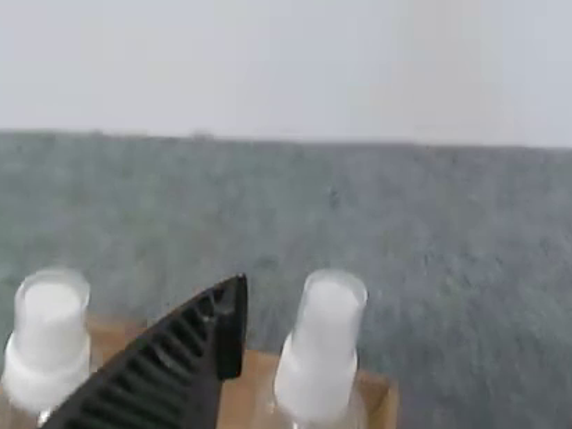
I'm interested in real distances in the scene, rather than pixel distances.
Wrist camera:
Can you measure the spot at pixel [192, 97] to the spot at pixel [318, 413]? Tell me briefly.
27.9 centimeters
Can you measure the spot at pixel [388, 150] to the spot at pixel [268, 196]? Tell me briefly.
10.1 centimeters
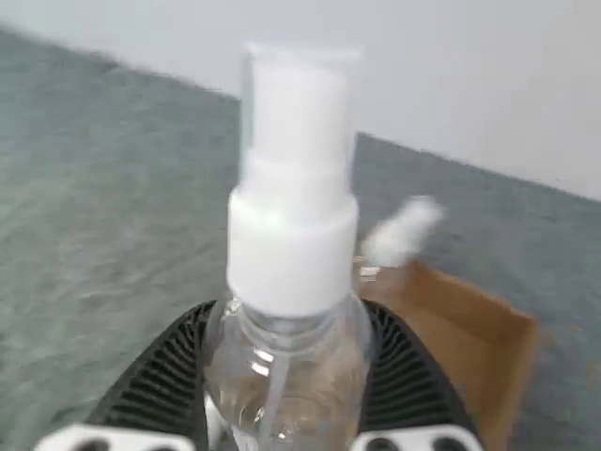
Can you measure the spot at pixel [200, 184] to the spot at pixel [184, 391]? Tell me briefly.
36.8 centimeters
Can you measure the spot at pixel [38, 396] to the spot at pixel [28, 19]? Tell me briefly.
57.1 centimeters
